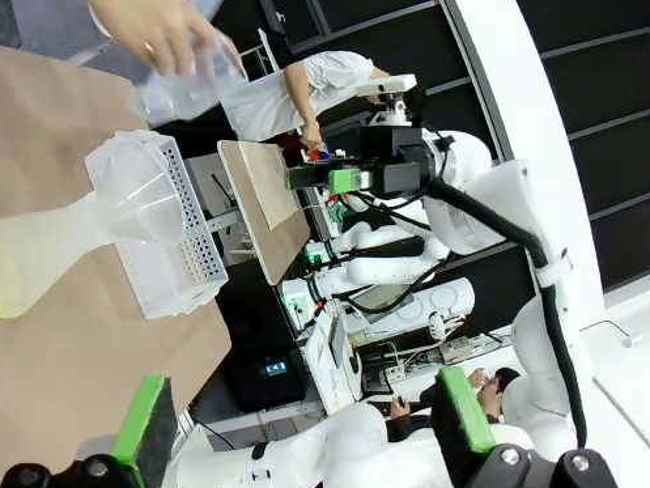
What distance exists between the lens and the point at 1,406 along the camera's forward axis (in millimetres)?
357

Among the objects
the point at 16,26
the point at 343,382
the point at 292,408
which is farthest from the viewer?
the point at 343,382

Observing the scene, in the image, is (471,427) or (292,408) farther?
(292,408)

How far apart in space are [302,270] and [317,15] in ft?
10.343

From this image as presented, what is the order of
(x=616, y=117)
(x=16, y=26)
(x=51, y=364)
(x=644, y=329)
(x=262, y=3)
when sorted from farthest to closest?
(x=262, y=3) → (x=616, y=117) → (x=644, y=329) → (x=16, y=26) → (x=51, y=364)

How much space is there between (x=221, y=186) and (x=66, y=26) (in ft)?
6.158

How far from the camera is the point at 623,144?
3970mm

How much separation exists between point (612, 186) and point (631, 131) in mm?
599

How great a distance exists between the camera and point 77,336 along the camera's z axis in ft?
1.666

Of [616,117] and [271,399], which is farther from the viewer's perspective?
[616,117]

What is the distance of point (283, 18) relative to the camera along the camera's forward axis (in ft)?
14.620

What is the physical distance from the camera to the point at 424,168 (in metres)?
0.535

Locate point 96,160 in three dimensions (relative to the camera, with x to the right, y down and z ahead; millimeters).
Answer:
(-342, -127, 645)

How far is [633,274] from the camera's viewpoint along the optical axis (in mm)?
4200

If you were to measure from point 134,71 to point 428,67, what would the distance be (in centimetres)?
281.6

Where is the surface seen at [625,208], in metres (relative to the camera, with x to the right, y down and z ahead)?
(3.031, -0.366, 4.088)

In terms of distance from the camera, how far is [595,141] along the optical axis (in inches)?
157.70

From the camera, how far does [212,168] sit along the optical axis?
3.788 metres

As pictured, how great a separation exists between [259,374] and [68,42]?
2300mm

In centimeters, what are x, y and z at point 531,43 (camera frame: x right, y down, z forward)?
(193.2, -185.9, 384.4)

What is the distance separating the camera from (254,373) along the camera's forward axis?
278.7cm

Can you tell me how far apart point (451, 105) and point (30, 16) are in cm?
376.5

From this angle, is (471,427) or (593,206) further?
(593,206)
